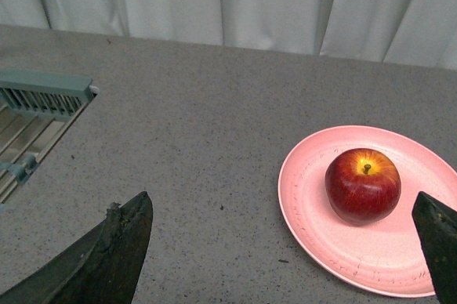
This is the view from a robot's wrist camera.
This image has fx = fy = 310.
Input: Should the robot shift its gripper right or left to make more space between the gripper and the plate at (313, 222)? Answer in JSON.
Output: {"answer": "left"}
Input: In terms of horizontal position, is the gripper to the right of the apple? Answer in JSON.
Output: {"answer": false}
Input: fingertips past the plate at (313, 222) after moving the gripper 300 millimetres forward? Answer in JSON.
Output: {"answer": true}
